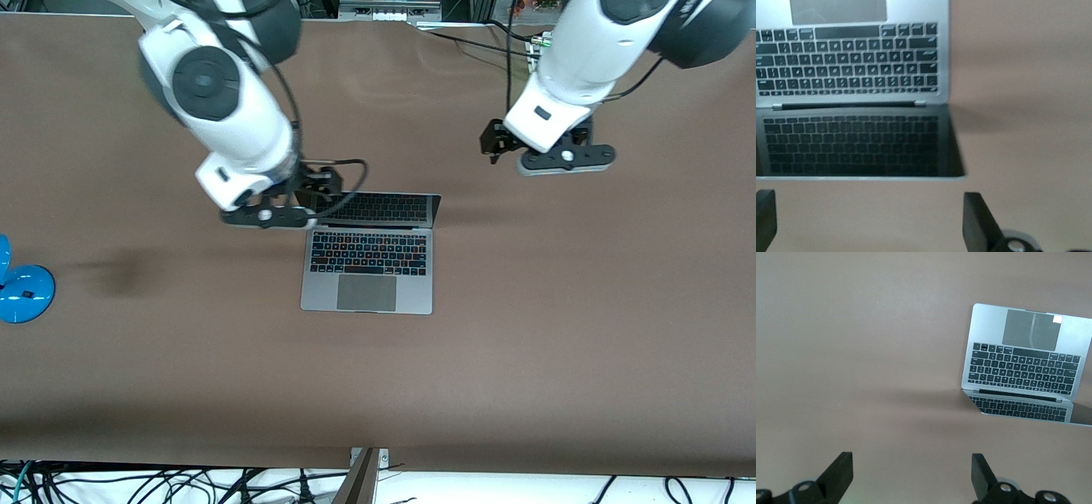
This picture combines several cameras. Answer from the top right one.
Measured from the fingertips, the laptop located at (x=846, y=50) is 32.8 centimetres away.
